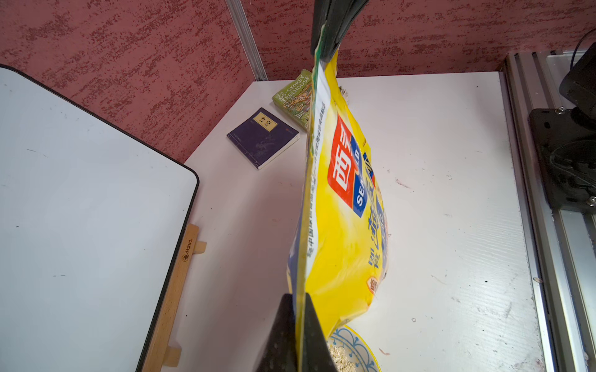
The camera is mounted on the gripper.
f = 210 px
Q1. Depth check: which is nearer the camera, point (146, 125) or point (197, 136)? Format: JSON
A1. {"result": "point (146, 125)"}

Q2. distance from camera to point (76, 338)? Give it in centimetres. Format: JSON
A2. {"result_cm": 23.0}

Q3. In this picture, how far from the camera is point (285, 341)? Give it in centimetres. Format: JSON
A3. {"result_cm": 6.7}

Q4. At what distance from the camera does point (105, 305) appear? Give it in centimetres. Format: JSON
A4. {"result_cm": 25.7}

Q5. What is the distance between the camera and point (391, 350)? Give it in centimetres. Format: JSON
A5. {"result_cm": 24.9}

